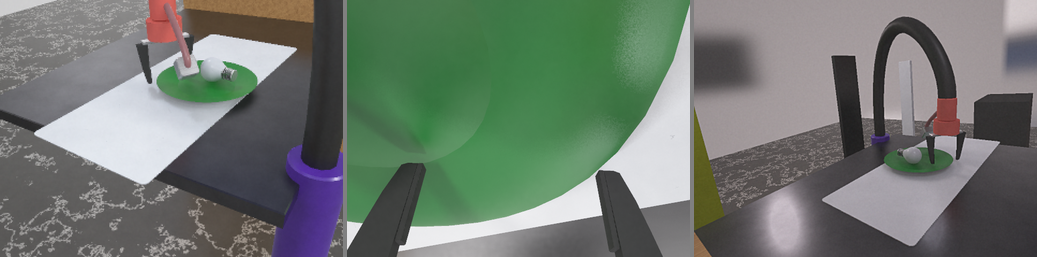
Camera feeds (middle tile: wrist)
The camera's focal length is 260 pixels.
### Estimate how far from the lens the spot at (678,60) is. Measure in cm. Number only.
8.1

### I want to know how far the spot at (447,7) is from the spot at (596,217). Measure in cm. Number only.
16.7

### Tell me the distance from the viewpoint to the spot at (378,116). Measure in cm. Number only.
10.1

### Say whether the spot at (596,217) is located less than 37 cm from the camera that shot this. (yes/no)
yes

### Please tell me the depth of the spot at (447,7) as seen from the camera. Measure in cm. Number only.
6.7

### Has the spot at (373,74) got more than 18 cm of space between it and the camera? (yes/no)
no

